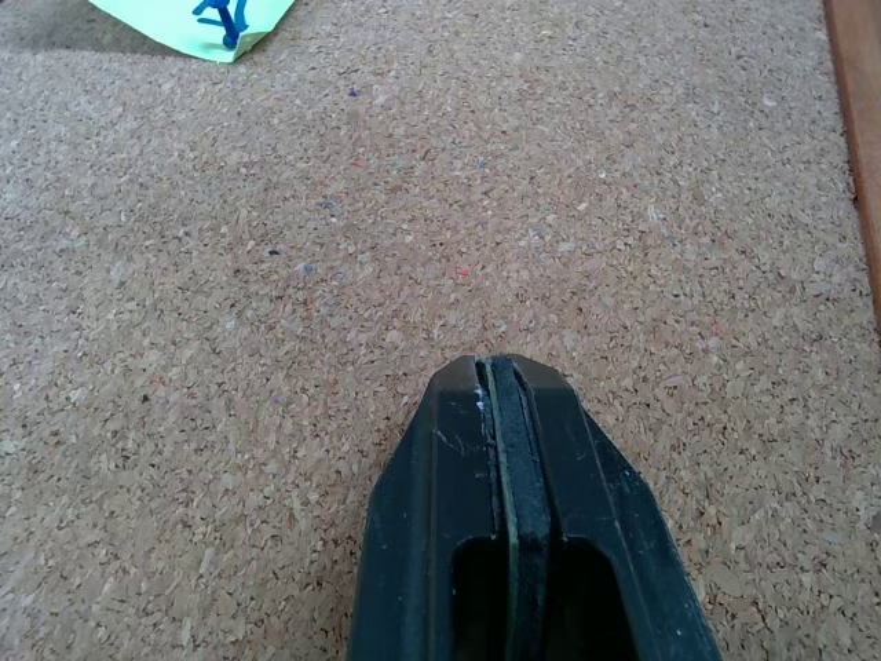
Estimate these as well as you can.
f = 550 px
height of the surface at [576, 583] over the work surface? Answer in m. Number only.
0.032
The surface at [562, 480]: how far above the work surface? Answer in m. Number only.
0.034
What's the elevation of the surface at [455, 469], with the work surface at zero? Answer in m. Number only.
0.032
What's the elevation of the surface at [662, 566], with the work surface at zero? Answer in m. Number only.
0.035
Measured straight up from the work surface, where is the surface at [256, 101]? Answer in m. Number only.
0.000
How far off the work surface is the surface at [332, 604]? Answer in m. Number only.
0.000
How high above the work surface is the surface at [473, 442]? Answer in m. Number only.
0.030
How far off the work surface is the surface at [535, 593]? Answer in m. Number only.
0.030
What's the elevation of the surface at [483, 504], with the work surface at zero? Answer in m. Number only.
0.034
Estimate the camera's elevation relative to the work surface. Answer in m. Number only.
0.097
